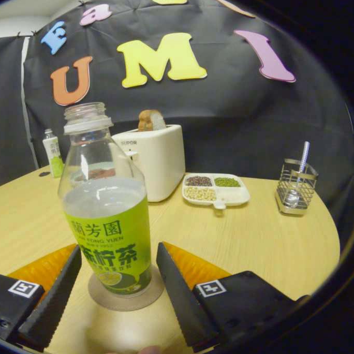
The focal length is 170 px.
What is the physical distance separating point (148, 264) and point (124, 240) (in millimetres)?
56

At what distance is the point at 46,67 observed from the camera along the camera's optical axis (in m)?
0.537

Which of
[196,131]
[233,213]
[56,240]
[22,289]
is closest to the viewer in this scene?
[22,289]

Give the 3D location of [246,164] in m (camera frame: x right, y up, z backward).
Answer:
(0.259, 0.049, -0.566)

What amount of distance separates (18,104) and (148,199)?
1125 mm

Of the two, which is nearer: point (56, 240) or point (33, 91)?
point (56, 240)

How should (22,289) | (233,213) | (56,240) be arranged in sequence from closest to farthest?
(22,289), (56,240), (233,213)

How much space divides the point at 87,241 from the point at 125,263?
0.038m

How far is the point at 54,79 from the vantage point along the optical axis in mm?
573

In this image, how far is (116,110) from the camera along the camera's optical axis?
0.592 m

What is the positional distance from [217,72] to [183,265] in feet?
2.038

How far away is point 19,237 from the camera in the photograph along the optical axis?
191 millimetres

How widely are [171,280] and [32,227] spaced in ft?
1.080

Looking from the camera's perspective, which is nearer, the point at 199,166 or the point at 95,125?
the point at 95,125

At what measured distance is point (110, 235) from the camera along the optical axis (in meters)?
0.091

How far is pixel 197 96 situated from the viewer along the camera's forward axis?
0.516m

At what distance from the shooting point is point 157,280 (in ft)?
0.538

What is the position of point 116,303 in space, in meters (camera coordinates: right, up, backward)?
(-0.050, -0.164, -0.125)

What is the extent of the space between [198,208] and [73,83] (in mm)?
833

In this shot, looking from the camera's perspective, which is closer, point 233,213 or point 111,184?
point 111,184

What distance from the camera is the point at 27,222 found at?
24.3cm

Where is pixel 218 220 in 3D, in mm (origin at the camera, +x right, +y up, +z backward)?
(81, -89, -294)

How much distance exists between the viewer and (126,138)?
0.306 meters
